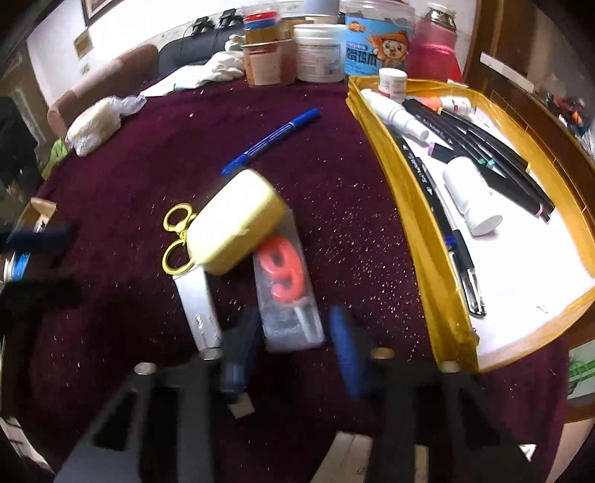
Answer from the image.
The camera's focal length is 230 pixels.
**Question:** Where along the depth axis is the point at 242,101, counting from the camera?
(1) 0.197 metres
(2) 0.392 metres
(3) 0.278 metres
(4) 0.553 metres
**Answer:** 3

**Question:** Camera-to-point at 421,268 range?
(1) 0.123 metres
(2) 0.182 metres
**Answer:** 1

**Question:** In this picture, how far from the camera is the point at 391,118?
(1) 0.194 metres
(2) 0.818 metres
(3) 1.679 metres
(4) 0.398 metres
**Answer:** 1

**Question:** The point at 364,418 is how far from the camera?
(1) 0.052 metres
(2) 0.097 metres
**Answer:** 2

